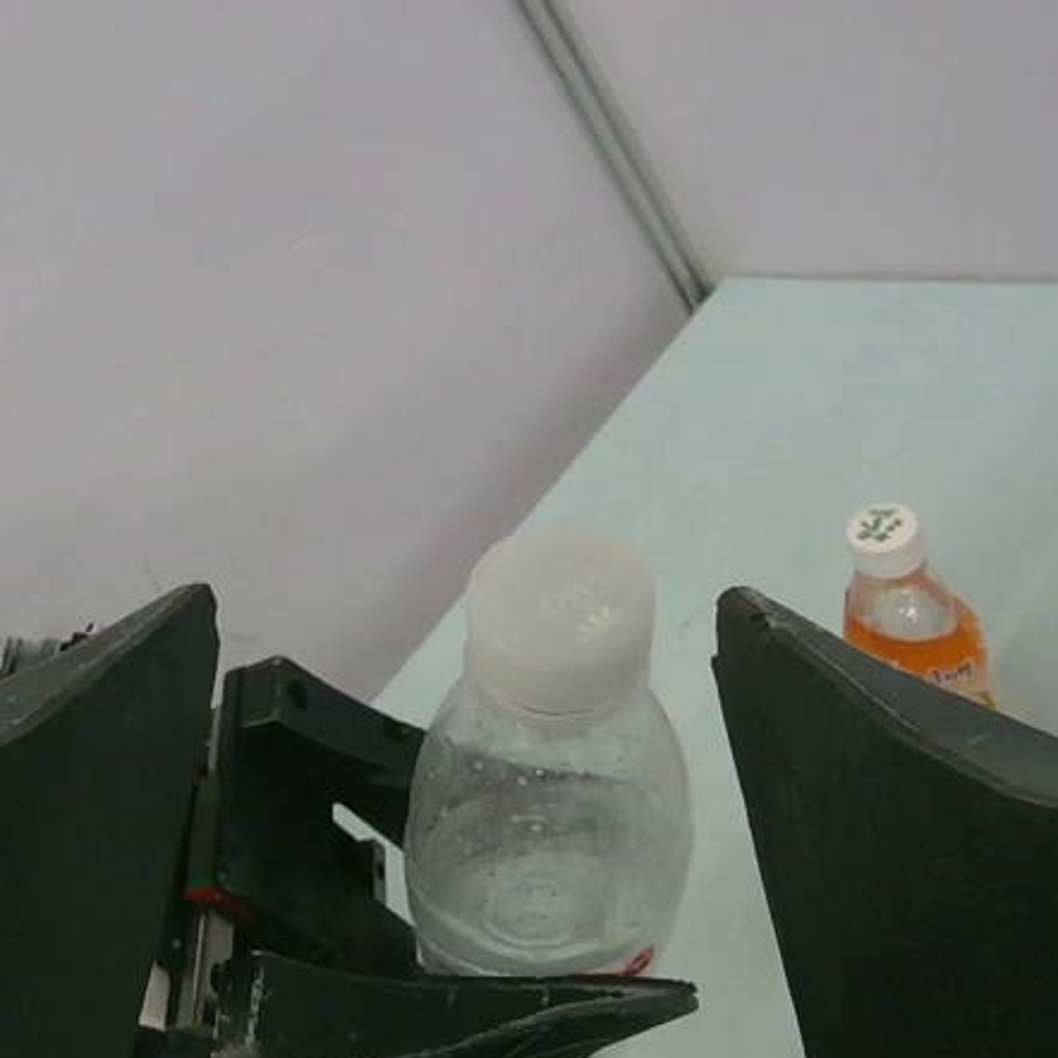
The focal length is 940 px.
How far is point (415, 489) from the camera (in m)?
0.907
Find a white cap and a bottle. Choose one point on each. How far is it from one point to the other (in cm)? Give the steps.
White cap: at (558, 599), depth: about 15.8 cm
Bottle: at (546, 827), depth: about 19.1 cm
Offset in the image plane: about 5.0 cm
Depth offset = 19.1 - 15.8 = 3.3 cm
Total distance = sqrt(offset in the image plane^2 + depth offset^2) = sqrt(5.0^2 + 3.3^2) = 6.0 cm
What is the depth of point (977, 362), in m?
0.724
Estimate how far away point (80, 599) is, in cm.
75.3
